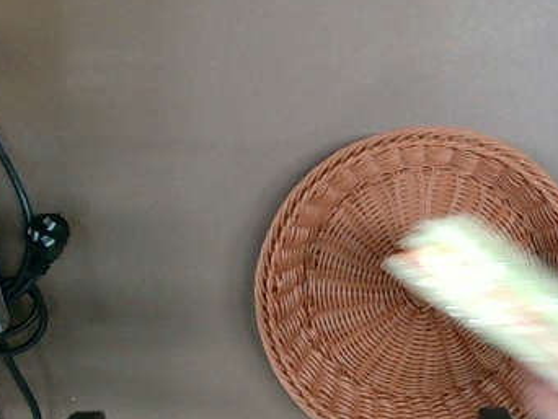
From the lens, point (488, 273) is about 0.469 m away.
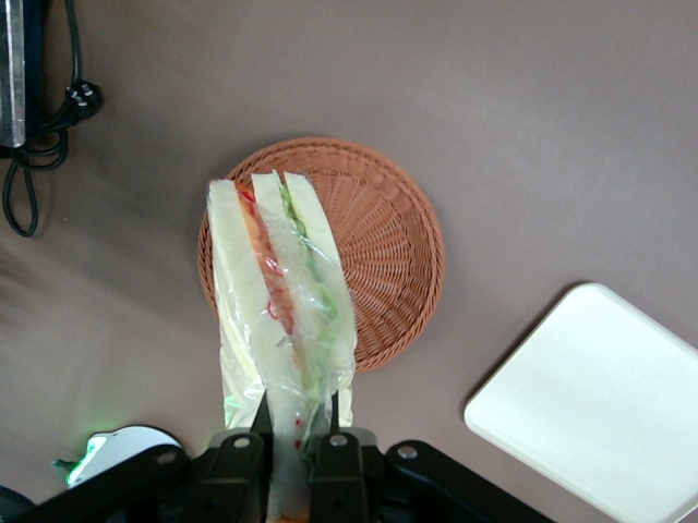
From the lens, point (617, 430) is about 0.601 m away.
